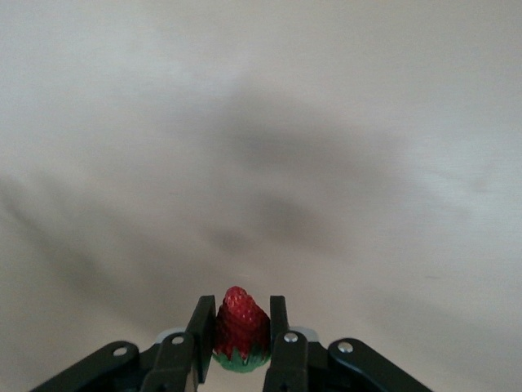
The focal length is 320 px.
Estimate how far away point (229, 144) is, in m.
0.277
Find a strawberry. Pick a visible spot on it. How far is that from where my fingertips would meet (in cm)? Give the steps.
Where the fingertips would meet: pixel (242, 312), depth ≈ 16.4 cm
Strawberry: pixel (241, 346), depth ≈ 13.5 cm
Forward = object depth − fingertip depth = 13.5 − 16.4 = -2.9 cm
Right of the fingertips ≈ 0.2 cm
Down from the fingertips ≈ 0.4 cm
Distance = √(forward² + right² + down²) = √((-2.9)² + 0.2² + 0.4²) = 2.9 cm
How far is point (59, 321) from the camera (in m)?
0.371
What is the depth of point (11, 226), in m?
0.379
